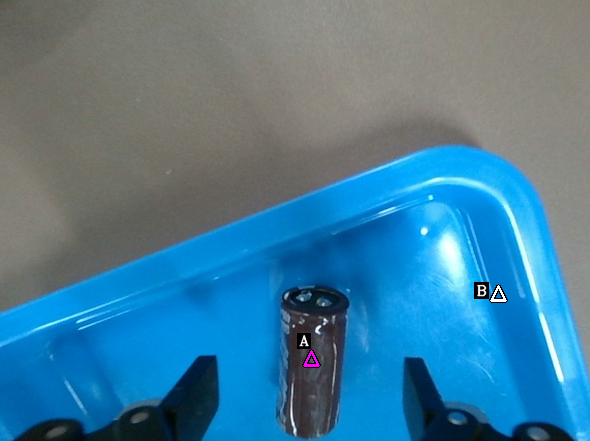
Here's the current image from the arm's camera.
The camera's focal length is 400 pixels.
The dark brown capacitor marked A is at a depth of 165 mm.
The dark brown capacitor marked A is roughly 27 mm across.
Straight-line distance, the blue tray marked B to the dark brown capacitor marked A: 87 mm.
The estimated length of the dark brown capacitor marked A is 67 mm.
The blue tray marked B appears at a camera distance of 178 mm.
